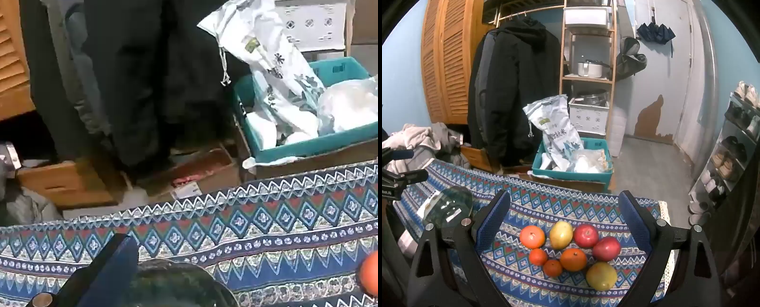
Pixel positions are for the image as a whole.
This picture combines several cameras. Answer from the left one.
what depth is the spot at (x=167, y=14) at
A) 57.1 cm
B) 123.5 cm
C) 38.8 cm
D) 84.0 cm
A
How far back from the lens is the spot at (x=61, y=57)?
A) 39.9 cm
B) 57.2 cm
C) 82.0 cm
B
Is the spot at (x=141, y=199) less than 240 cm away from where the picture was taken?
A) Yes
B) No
A
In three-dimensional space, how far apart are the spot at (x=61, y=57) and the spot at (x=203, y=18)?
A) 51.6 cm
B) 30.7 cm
B
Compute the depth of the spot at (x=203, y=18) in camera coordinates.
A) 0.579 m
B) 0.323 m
A
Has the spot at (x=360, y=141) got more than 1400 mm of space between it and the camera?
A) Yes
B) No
B
